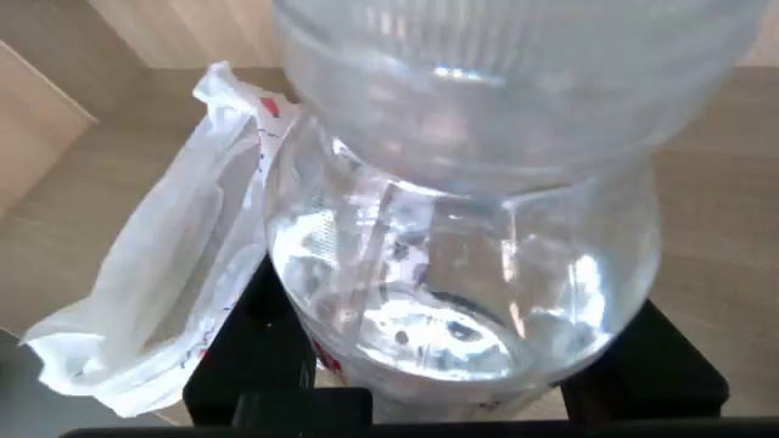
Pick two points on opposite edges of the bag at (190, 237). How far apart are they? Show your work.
Physical size ≈ 30.8 cm
Opposite edges: (83, 394), (286, 100)
Size in the image = √((286 - 83)² + (394 - 100)²) = 357 px
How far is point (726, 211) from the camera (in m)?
0.316
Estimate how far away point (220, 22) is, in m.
0.570
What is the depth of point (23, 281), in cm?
51.2
